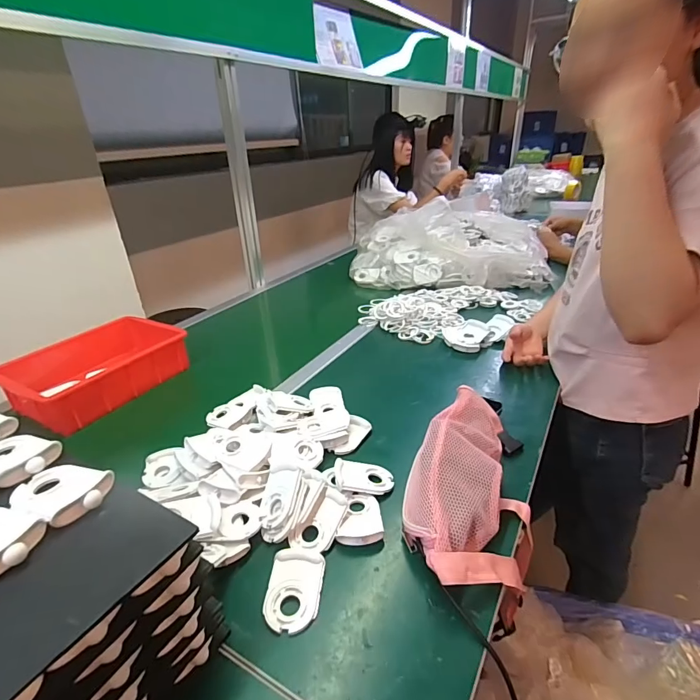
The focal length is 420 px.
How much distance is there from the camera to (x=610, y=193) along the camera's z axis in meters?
0.540

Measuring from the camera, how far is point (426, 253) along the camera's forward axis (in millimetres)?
1308

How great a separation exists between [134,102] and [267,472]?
190.4 centimetres

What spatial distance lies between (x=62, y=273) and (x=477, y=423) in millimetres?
1167

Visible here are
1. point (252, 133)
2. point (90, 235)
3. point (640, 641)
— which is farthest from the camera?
point (252, 133)

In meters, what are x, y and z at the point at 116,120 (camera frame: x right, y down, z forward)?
(-0.972, -0.952, 1.808)

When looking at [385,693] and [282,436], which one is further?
[282,436]

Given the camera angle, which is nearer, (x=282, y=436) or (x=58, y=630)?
(x=58, y=630)

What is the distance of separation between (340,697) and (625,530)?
30.00 inches

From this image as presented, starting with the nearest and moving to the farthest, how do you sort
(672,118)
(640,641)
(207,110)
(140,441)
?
(672,118)
(140,441)
(640,641)
(207,110)

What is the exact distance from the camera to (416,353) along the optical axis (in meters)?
0.969

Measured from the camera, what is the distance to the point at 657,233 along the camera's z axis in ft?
1.664

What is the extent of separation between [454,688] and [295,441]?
0.361m

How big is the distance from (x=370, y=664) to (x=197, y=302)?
1417 millimetres

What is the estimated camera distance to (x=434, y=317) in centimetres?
107.6

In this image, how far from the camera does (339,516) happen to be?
516 mm

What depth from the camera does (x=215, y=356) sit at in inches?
51.18

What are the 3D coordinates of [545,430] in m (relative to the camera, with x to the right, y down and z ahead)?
(0.321, 0.134, 0.677)

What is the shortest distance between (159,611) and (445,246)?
46.45 inches

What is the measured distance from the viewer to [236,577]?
18.47 inches

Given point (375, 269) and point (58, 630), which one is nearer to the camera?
point (58, 630)

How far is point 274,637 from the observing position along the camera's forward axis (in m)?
0.404

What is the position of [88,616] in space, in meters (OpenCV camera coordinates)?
(-0.173, 0.177, 0.269)
